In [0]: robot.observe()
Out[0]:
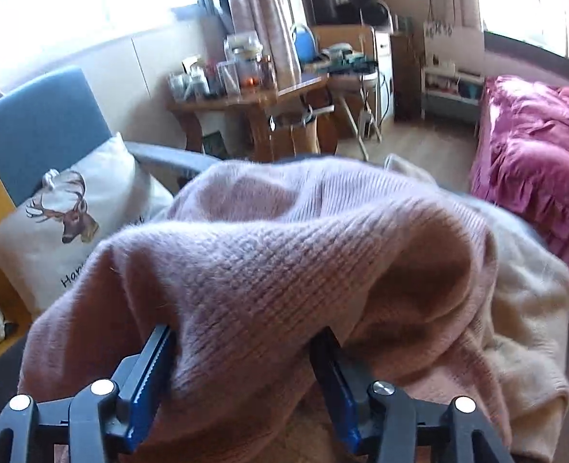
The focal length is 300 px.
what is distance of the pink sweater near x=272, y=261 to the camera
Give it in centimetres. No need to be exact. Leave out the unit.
9
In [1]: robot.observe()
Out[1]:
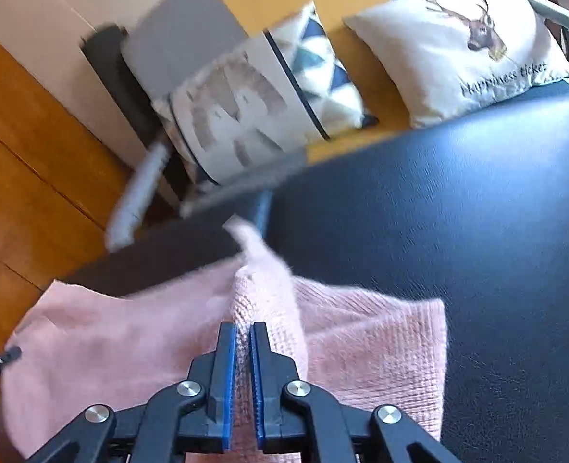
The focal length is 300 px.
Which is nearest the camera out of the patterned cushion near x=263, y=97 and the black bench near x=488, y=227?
black bench
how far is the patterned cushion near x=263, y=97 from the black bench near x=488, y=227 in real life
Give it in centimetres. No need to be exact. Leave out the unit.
59
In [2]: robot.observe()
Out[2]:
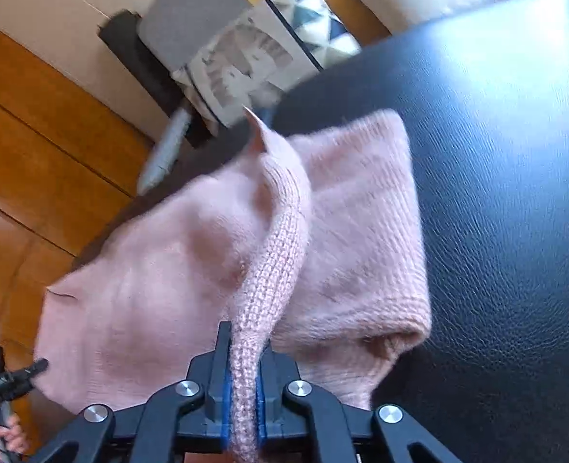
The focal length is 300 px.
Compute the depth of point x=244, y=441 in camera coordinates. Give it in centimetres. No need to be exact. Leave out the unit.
7
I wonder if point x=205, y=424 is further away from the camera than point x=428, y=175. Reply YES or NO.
NO
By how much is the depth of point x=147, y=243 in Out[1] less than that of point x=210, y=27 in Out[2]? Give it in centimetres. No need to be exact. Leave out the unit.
30
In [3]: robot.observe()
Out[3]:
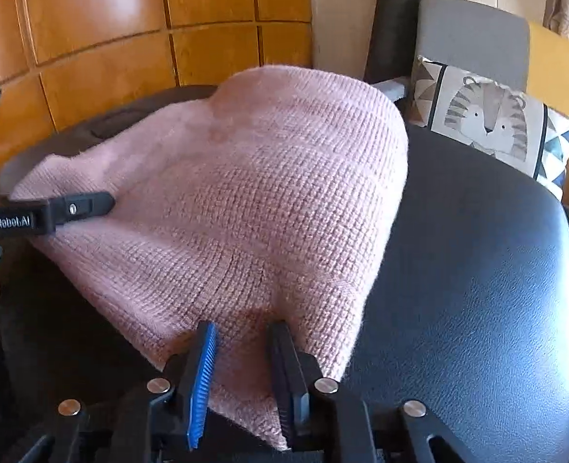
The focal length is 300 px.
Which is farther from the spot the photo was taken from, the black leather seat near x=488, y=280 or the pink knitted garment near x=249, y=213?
black leather seat
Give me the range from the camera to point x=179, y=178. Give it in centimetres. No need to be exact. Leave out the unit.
17
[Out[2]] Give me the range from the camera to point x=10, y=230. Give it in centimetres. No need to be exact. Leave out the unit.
71
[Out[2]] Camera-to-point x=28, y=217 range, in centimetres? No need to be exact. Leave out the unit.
78
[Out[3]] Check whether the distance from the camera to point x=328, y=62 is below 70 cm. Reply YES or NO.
NO
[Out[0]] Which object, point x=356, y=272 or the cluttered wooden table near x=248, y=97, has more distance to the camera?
cluttered wooden table near x=248, y=97
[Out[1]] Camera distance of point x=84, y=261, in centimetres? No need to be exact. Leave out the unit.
98
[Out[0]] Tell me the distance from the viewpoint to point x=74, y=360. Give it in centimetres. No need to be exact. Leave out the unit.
12
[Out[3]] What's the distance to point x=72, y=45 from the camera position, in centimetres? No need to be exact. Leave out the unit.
47
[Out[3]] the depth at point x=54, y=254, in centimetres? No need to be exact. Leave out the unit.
15
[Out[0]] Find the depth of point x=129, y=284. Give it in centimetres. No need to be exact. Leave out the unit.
12
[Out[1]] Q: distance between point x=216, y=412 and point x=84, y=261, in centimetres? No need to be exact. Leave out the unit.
120
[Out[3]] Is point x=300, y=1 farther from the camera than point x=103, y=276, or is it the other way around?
point x=300, y=1
